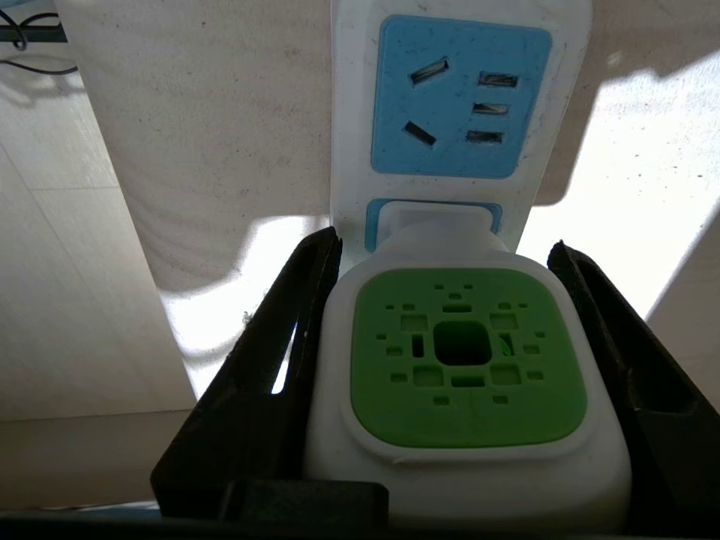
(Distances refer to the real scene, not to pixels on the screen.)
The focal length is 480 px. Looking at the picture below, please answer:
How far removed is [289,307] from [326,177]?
5.9cm

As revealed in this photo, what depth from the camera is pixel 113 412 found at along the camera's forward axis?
1760 millimetres

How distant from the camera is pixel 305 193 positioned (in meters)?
0.15

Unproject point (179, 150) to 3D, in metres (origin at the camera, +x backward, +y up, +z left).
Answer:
(-0.148, 0.035, 0.053)

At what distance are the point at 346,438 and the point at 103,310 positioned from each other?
4.929ft

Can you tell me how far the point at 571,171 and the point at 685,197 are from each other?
4.7 centimetres

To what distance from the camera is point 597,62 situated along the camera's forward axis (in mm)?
129

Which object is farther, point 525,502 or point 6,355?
point 6,355

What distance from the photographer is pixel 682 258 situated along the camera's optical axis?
183 mm

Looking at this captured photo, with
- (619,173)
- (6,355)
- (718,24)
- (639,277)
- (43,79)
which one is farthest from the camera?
(6,355)

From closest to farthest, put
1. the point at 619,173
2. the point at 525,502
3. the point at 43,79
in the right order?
the point at 525,502
the point at 619,173
the point at 43,79

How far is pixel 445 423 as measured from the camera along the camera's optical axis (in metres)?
0.07

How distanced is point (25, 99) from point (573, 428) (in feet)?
3.95

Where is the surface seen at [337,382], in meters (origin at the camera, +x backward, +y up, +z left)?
(-0.081, -0.019, 0.004)

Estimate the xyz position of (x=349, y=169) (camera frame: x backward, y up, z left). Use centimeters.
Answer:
(-12.2, 2.5, 0.3)

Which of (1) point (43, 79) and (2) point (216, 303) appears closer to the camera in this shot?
(2) point (216, 303)

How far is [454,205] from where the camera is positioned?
0.12 m

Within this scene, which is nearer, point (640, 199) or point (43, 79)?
point (640, 199)

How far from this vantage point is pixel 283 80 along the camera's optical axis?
131 millimetres

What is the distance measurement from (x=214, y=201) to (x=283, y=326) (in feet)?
0.25

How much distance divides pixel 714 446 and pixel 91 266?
1425 mm

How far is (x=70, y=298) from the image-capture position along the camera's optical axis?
4.488 ft

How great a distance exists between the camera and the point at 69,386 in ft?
5.35
